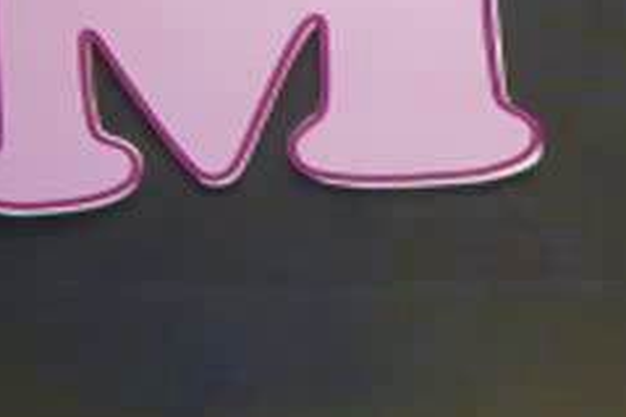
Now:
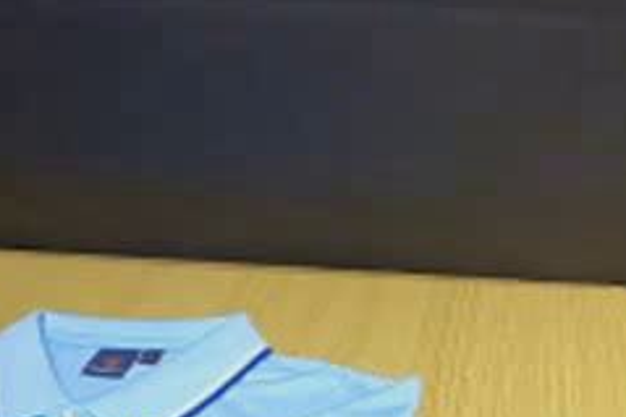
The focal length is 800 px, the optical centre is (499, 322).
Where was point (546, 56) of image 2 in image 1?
[460, 311]
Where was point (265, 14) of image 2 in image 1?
[239, 294]
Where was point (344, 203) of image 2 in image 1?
out of view
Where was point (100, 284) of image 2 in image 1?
out of view
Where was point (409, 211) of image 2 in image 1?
out of view
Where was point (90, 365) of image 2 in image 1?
out of view
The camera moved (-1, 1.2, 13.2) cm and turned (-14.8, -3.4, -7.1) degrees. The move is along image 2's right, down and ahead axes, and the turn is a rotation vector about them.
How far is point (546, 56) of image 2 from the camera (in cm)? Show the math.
Same point in image 1: (460, 311)
Lens distortion: too large to triangulate
Depth ~ 42.2 cm
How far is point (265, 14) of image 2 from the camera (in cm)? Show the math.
Same point in image 1: (239, 294)
Lens distortion: too large to triangulate
Depth ~ 39.9 cm
